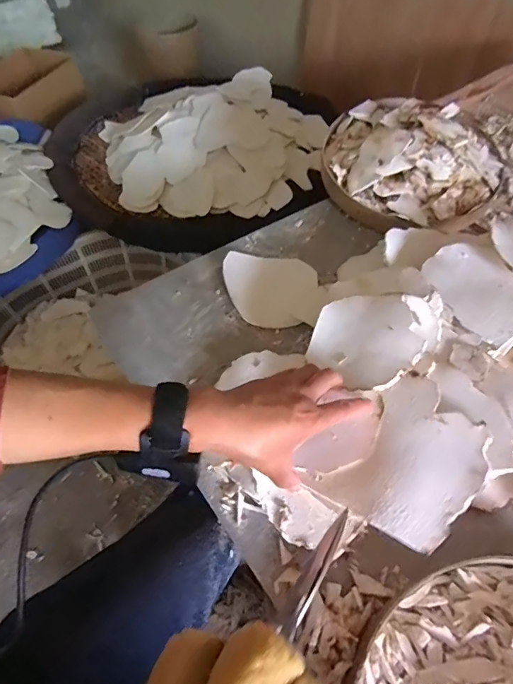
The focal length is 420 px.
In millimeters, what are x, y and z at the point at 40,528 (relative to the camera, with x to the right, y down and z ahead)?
(-478, 414, 925)

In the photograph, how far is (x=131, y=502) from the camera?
979 millimetres

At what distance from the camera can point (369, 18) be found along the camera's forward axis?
4.229ft

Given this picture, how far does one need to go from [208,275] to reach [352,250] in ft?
0.753

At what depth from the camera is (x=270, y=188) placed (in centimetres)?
107.6

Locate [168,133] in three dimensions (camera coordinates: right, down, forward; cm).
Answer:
(-23.5, -55.9, 111.2)

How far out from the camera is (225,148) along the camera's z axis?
3.553 feet

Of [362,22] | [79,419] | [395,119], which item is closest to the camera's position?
[79,419]

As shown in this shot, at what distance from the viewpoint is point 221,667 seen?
0.246 metres

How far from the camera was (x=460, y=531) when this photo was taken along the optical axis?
0.421 metres

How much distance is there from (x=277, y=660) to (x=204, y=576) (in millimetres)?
298

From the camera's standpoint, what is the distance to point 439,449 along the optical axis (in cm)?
38.1

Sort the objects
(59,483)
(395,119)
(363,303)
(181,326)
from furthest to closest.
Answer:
1. (59,483)
2. (395,119)
3. (181,326)
4. (363,303)

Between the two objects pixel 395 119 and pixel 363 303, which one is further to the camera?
pixel 395 119

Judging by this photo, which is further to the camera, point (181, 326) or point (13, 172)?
point (13, 172)

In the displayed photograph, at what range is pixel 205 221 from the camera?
1.099 metres

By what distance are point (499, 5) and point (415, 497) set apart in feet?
4.463

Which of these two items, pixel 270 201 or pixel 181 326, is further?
pixel 270 201

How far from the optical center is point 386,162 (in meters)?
0.631

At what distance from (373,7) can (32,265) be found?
1.257m

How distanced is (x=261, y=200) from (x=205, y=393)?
0.852 m

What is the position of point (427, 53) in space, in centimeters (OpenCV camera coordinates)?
(52.1, -87.8, 126.1)

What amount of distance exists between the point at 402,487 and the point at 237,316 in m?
0.302
